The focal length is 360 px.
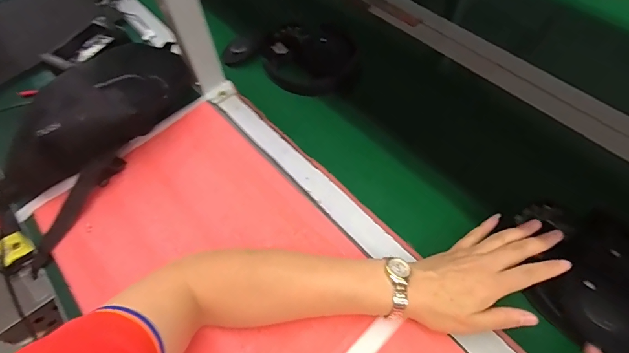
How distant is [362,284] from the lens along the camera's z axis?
34.4 cm

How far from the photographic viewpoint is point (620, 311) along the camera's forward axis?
0.351m

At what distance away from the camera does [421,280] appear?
34.6 centimetres

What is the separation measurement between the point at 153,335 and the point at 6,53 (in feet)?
2.341

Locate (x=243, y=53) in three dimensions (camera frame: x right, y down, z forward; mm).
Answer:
(-123, -213, 622)

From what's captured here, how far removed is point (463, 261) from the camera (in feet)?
1.161

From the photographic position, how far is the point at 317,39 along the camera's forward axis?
1.934ft

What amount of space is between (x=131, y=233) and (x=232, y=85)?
0.272 metres

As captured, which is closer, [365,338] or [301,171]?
[365,338]

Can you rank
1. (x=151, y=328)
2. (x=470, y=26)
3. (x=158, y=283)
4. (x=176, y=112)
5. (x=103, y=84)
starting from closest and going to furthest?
(x=151, y=328), (x=158, y=283), (x=103, y=84), (x=176, y=112), (x=470, y=26)

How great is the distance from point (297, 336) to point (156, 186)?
270mm

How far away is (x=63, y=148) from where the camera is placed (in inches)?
18.64

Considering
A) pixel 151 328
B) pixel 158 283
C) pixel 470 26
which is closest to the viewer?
pixel 151 328

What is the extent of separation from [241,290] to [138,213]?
20.7 cm

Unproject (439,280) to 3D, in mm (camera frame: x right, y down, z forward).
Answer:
(119, 99, 342)

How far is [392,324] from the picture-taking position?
366 mm

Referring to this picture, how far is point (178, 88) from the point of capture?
538 mm

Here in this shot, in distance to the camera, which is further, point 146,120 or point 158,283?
point 146,120

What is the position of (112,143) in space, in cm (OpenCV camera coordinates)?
(-28.0, -4.6, 49.9)

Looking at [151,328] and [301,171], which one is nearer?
[151,328]

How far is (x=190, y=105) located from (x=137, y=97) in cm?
8.4

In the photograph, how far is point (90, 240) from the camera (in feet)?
1.460

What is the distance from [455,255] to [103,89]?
0.485 metres
